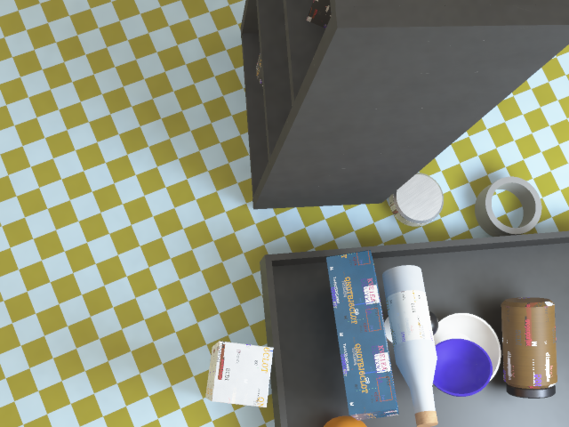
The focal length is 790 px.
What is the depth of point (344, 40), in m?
0.641
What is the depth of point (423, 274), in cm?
129.1
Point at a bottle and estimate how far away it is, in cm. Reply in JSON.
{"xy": [412, 337], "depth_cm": 113.6}
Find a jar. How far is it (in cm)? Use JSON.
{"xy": [529, 347], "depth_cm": 119.9}
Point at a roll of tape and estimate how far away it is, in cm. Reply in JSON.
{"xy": [524, 197], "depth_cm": 132.3}
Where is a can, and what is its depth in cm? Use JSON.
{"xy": [417, 200], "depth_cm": 128.1}
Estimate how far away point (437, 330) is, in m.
1.255
